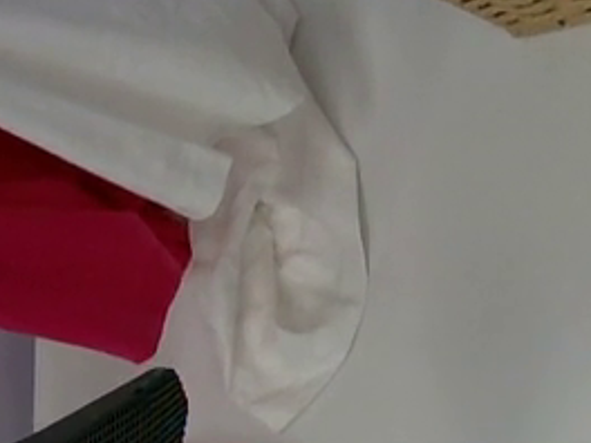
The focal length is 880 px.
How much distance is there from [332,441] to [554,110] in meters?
0.279

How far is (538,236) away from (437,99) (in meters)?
0.122

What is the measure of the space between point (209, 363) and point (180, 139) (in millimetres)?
254

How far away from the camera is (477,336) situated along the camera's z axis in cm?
53.9

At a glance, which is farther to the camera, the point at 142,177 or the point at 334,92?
the point at 334,92

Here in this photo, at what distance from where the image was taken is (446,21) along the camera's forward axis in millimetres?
581

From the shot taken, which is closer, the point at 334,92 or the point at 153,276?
the point at 153,276

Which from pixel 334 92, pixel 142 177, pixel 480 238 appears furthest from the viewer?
pixel 334 92

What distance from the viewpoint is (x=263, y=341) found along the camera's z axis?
65.8 centimetres

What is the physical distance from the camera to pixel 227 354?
0.675 meters

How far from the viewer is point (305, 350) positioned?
0.632m

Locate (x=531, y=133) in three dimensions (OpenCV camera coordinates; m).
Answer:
(0.144, -0.054, 0.524)

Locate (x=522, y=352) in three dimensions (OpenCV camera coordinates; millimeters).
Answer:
(137, 79, 515)

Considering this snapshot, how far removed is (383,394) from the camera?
59.1cm

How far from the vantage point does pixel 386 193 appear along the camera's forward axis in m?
0.605

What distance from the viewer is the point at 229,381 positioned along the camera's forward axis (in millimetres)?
682

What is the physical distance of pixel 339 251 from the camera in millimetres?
624

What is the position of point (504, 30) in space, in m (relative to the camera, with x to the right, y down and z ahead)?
(0.127, -0.116, 0.527)

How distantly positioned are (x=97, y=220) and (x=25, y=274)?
0.062 metres

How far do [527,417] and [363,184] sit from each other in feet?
0.666

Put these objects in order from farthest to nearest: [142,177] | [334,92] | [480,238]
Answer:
[334,92] → [480,238] → [142,177]

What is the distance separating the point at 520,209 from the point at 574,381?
11.0 centimetres
